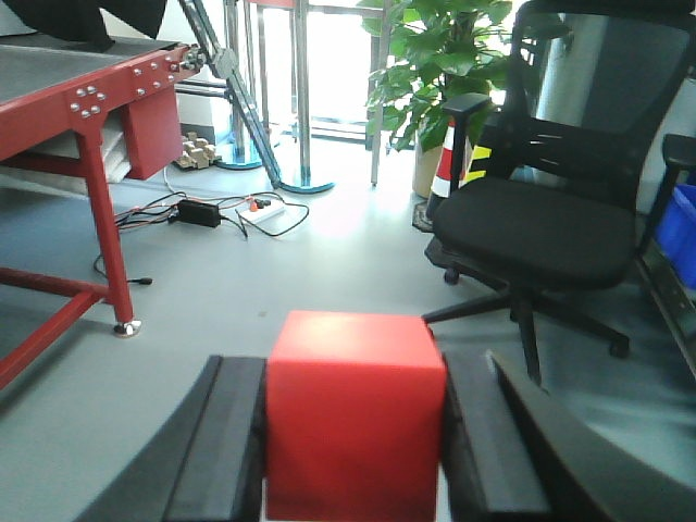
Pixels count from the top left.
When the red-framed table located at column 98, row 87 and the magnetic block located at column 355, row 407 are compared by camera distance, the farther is the red-framed table.
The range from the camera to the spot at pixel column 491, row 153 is 5.8 feet.
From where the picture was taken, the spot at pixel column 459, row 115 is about 4.8 feet away.
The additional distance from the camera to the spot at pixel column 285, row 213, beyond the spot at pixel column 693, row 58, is 3.1 feet.
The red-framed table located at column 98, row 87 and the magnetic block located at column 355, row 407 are 4.8 feet apart.
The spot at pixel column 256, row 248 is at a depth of 7.0 feet.
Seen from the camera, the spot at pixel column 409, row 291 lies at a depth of 6.2 feet.
